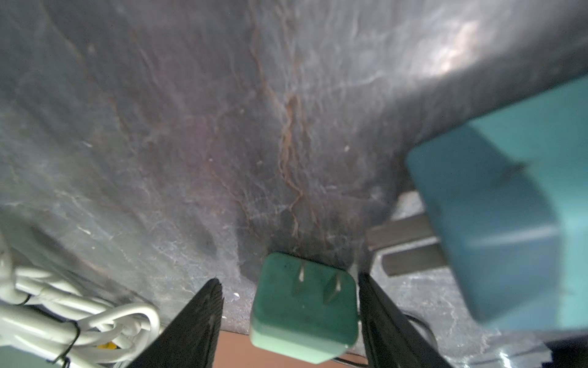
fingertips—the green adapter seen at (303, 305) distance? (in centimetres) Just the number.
1.3

